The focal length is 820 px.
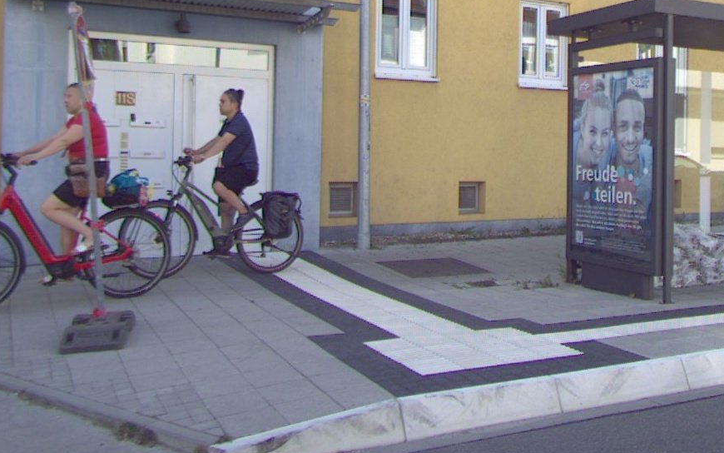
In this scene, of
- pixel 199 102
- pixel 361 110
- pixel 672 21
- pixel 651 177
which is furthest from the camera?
pixel 361 110

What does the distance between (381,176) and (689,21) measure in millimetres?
4768

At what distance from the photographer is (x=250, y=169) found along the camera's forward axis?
8.29 metres

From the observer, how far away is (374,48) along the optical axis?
36.5 feet

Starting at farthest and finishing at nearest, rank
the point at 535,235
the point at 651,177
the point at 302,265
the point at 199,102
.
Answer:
the point at 535,235 → the point at 199,102 → the point at 302,265 → the point at 651,177

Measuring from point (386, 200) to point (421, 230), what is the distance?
0.66 meters

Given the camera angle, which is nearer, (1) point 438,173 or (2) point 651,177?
(2) point 651,177

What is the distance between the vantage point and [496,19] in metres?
11.7

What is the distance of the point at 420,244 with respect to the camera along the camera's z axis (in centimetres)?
999

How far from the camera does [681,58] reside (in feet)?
44.0

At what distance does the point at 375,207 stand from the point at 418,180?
2.47ft

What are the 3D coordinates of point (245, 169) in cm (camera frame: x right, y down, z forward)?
(-114, -56, 827)

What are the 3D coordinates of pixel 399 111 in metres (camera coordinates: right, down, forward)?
(0.53, -1.53, 11.18)

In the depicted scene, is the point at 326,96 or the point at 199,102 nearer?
the point at 199,102

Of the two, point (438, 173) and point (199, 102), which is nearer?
point (199, 102)

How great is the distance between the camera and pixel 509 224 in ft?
38.9

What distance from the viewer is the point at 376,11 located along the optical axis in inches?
435

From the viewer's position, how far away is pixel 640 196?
23.5 feet

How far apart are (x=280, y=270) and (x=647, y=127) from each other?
3759 millimetres

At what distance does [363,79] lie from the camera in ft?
35.5

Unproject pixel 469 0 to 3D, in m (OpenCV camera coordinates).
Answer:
(1.55, -3.12, 11.47)

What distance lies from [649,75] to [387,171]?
4.88 meters

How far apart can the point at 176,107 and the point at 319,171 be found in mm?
2096
